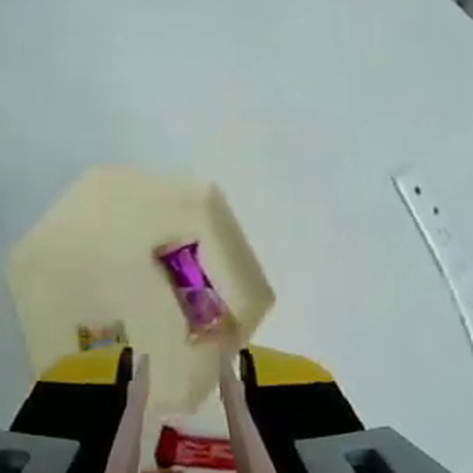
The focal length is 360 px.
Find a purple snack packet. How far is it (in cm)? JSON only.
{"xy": [204, 308], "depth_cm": 28.2}
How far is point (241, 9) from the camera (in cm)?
50.7
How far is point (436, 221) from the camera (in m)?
0.354
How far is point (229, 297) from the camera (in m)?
0.300
